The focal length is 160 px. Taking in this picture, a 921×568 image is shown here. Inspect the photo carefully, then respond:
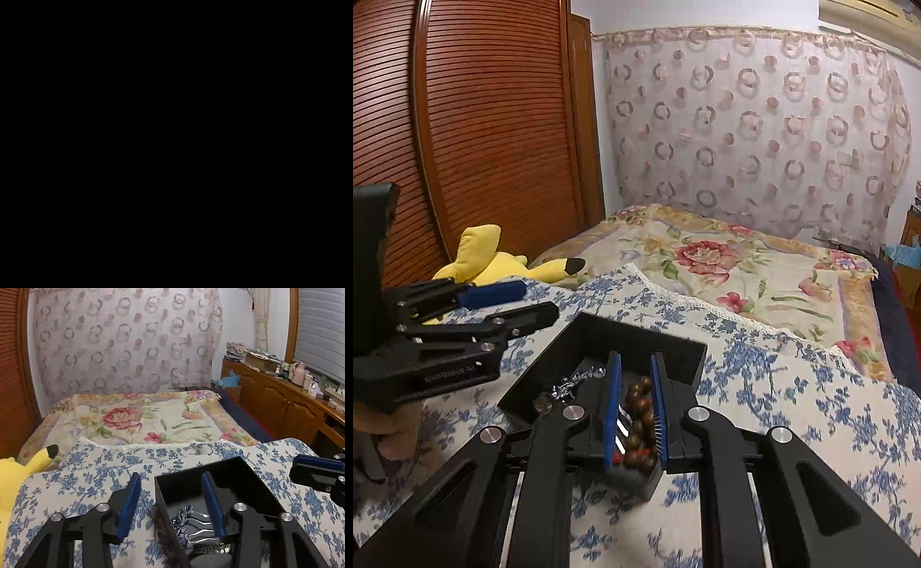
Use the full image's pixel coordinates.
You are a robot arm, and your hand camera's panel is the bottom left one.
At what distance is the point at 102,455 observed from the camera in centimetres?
57.8

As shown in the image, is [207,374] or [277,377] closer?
[277,377]

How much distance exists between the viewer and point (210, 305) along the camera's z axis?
1.576 metres

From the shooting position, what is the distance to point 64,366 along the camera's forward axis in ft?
4.945

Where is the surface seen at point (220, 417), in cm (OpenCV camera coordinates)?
(31.3, -6.7, 103.2)

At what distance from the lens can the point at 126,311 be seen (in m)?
1.417

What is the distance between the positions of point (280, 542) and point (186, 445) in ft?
2.310

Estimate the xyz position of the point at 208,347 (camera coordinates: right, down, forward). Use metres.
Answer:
(0.450, -1.022, 1.866)

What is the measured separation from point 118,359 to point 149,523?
1.862 metres

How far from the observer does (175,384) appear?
2.058 metres

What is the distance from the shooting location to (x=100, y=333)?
1466mm

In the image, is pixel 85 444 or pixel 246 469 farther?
pixel 85 444

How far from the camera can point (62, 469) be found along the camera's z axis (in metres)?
0.470

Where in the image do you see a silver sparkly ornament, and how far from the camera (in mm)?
[181,522], 178 mm

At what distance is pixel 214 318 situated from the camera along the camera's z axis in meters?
1.674

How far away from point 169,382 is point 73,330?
137.0cm

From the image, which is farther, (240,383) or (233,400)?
(240,383)

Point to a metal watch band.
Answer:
[211, 548]

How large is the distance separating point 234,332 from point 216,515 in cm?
239.1
